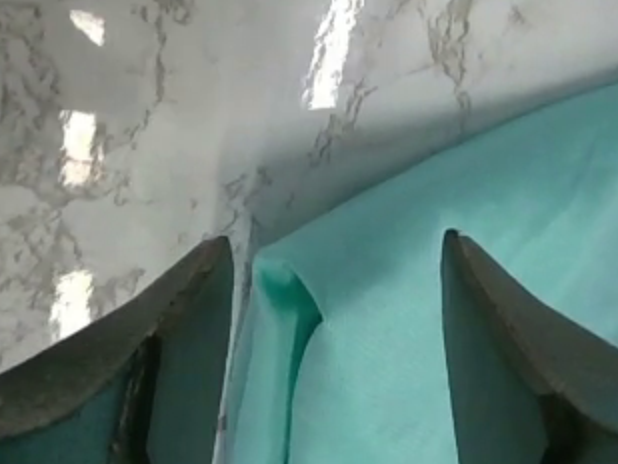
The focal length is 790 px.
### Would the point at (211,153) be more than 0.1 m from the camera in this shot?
Yes.

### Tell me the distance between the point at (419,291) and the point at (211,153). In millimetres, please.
59 mm.

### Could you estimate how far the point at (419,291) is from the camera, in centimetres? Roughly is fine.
19 cm.

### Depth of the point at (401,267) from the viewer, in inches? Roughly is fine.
7 in.

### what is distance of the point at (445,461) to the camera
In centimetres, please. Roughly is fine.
24 cm.

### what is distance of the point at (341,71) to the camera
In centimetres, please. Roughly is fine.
18 cm.

